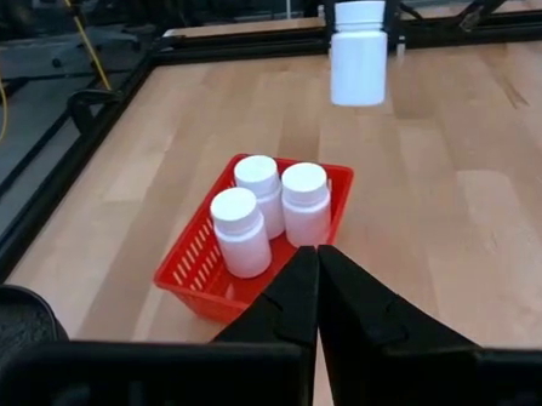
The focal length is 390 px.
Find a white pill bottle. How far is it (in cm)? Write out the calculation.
Pixel: (358, 40)
Edges: (358, 1), (358, 106)
Span in the image = 106 − 1 = 105 px
Physical span ≈ 7.2 cm
Distance = focal length × physical span / span in the image = 390 × 7.2 / 105 = 26.7 cm
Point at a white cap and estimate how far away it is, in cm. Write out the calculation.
Pixel: (304, 177)
Edges: (303, 162), (306, 205)
Span in the image = √((306 − 303)² + (205 − 162)²) = 43 px
Physical span ≈ 3.6 cm
Distance = focal length × physical span / span in the image = 390 × 3.6 / 43 = 32.7 cm
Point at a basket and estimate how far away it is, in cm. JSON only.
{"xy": [221, 302], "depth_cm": 26.2}
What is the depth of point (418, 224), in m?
0.360
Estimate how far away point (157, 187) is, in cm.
44.7
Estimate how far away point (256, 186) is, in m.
0.324
